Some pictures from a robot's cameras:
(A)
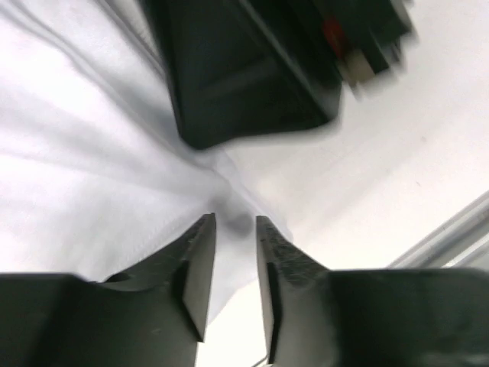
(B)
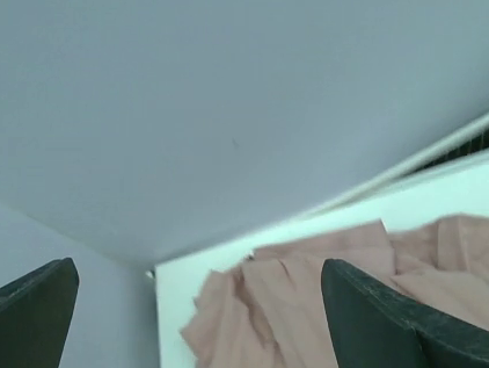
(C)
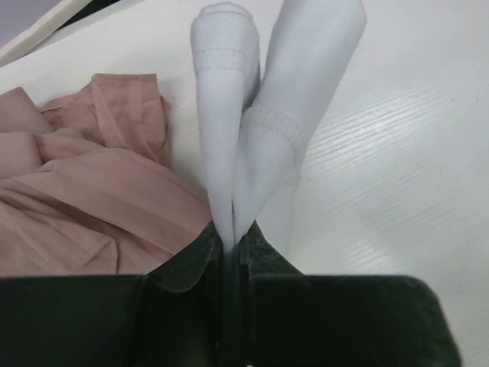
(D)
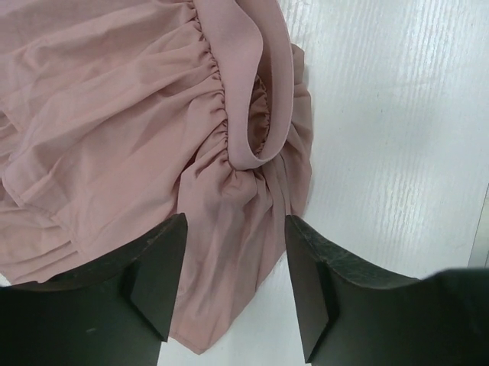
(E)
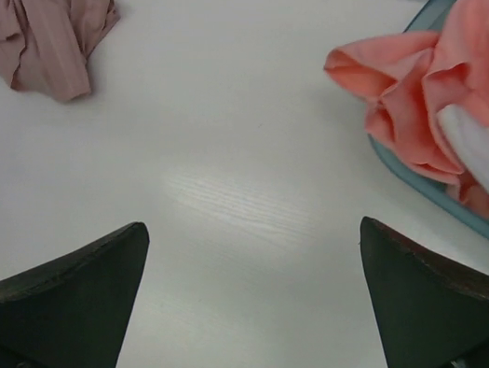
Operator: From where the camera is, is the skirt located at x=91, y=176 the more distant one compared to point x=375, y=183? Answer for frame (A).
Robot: no
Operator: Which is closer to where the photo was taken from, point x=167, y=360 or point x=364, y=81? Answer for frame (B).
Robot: point x=364, y=81
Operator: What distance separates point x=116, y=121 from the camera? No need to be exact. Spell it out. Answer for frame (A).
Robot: fifteen centimetres
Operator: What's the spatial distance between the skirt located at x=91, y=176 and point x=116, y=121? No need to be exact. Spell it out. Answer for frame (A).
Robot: three centimetres
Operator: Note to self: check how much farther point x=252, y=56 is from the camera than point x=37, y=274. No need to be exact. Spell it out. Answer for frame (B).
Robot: twenty-three centimetres
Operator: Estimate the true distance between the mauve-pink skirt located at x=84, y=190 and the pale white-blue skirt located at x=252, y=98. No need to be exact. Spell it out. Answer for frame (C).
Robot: fourteen centimetres
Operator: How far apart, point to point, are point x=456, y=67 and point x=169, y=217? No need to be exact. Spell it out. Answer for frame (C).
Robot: twenty-eight centimetres
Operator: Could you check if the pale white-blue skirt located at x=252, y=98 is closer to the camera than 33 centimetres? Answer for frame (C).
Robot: yes
